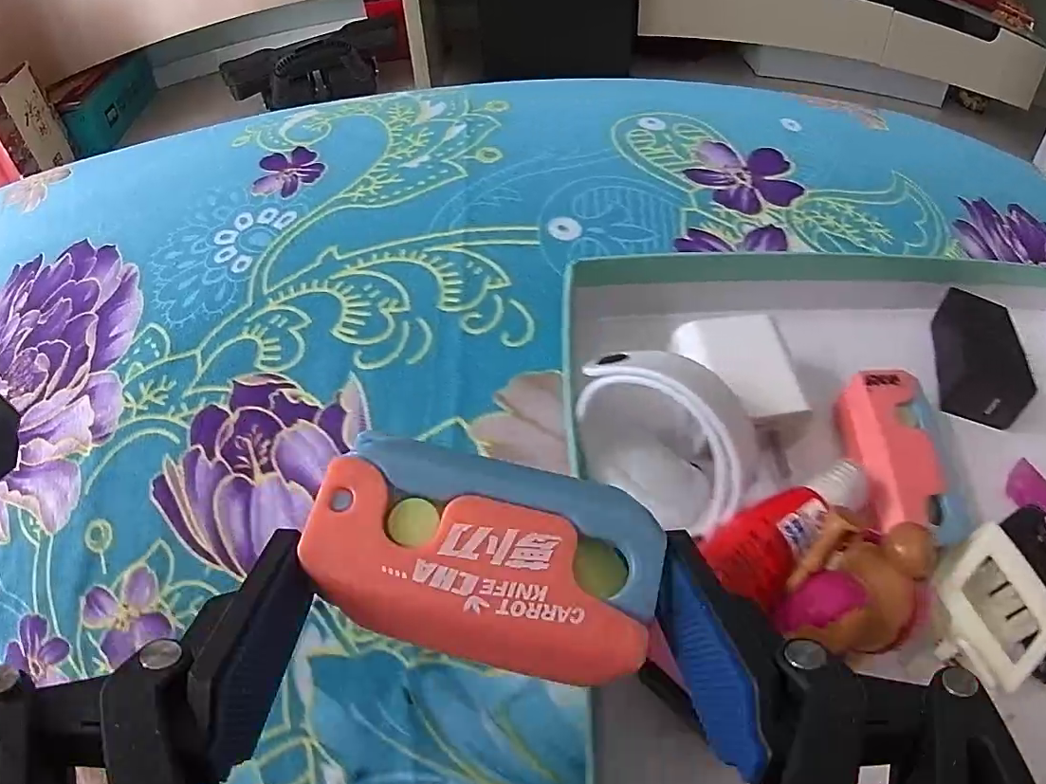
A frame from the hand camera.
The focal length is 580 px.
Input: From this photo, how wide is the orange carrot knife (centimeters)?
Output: about 3.8 centimeters
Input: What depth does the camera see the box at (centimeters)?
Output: about 21.1 centimeters
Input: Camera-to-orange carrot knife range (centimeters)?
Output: about 10.0 centimeters
